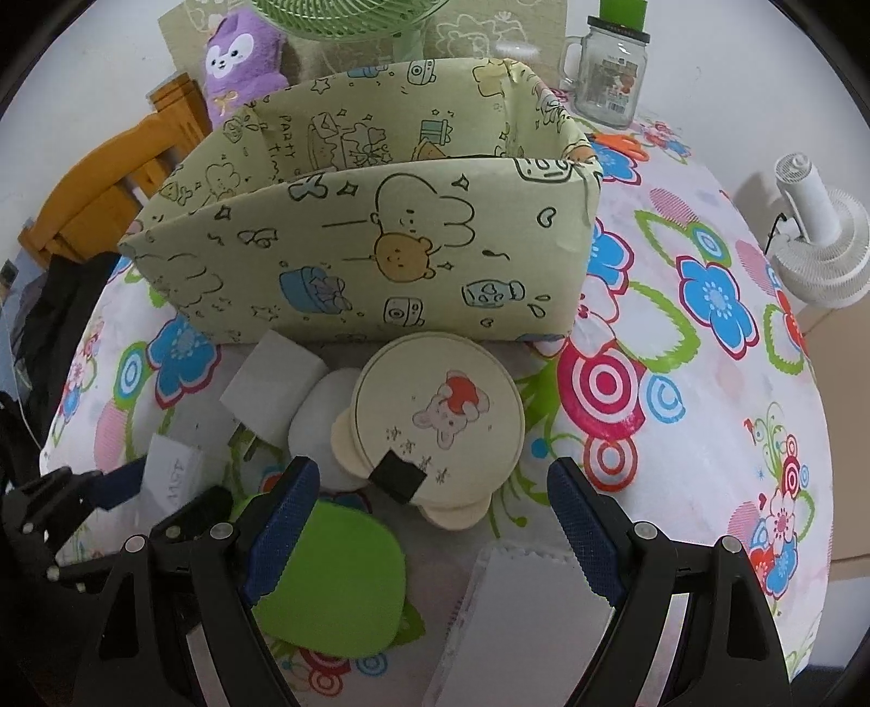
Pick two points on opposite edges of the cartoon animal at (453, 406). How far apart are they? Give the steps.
Actual span ≈ 2.6 cm
Edge pixels: (434, 429), (474, 384)
Span in the image = √((474 - 434)² + (429 - 384)²) = 60 px
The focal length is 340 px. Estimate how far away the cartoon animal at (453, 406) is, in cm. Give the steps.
Distance from the camera = focal length · actual span / span in the image = 340 · 2.6 / 60 = 14.7 cm
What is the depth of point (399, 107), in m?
0.170
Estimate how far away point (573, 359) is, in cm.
16.1
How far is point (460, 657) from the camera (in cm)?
8.6
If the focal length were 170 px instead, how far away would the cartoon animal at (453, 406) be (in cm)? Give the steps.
Distance from the camera = focal length · actual span / span in the image = 170 · 2.6 / 60 = 7.4 cm
